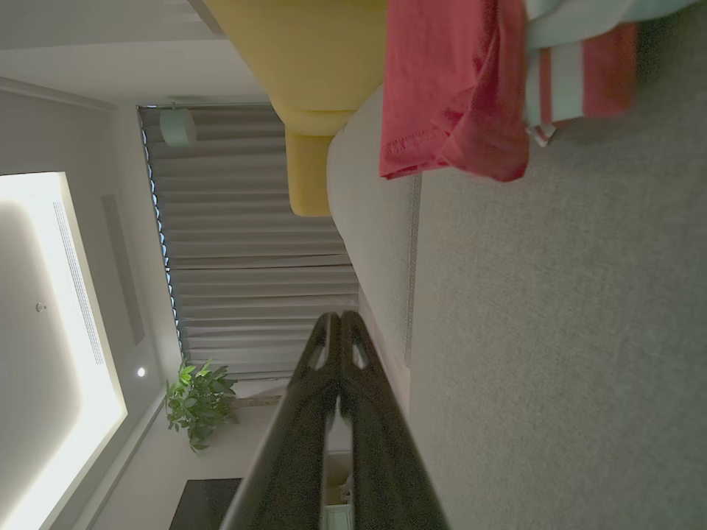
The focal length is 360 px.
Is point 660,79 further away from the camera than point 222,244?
No.
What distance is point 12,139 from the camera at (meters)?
2.17
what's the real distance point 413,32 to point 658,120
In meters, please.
0.12
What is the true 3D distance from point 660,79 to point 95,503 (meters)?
3.61
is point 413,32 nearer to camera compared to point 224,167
Yes.
